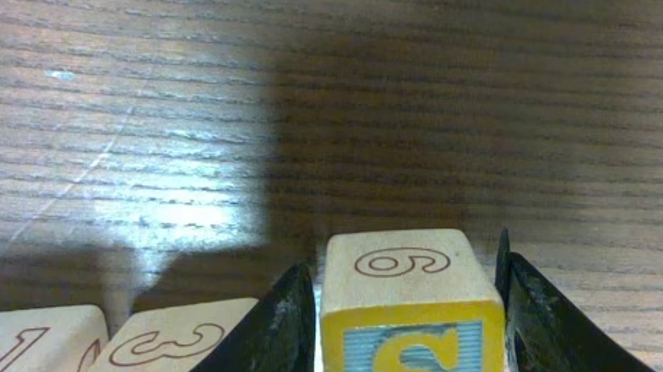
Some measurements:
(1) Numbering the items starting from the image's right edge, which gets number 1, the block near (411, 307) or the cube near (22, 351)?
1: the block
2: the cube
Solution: 1
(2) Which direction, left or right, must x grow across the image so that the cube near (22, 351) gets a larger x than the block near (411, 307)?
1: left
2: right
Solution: 1
